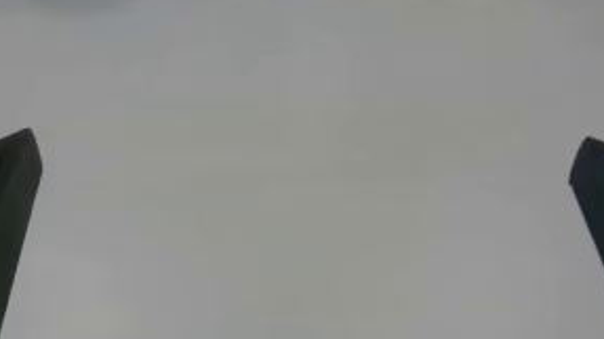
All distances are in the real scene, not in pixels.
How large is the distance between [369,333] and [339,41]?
0.209m

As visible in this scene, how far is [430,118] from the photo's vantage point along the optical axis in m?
0.368

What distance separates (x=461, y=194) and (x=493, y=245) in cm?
3.2

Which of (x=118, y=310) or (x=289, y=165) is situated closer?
(x=118, y=310)

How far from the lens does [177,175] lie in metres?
0.325

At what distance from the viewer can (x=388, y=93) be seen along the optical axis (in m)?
0.382

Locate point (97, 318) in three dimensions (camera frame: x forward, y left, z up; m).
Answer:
(0.262, 0.081, -0.059)

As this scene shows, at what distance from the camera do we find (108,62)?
0.392 meters

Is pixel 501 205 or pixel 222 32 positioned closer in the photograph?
pixel 501 205

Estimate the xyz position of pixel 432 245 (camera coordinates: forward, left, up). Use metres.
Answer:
(0.300, -0.056, -0.033)

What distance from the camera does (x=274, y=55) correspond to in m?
0.404

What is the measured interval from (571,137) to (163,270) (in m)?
0.220

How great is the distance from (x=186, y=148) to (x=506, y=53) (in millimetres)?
204

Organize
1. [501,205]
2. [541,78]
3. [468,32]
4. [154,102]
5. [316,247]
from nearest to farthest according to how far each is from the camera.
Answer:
1. [316,247]
2. [501,205]
3. [154,102]
4. [541,78]
5. [468,32]

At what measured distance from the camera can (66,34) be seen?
412 mm

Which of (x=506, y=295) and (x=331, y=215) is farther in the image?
(x=331, y=215)

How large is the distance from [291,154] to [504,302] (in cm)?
12.1

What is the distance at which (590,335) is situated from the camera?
271 millimetres

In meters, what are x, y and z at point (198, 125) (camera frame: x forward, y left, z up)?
(0.353, 0.054, 0.023)

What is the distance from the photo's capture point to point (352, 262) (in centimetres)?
29.2

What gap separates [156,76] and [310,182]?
0.119m

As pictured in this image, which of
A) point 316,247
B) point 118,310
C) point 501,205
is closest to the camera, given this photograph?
point 118,310

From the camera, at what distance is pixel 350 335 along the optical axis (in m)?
0.264
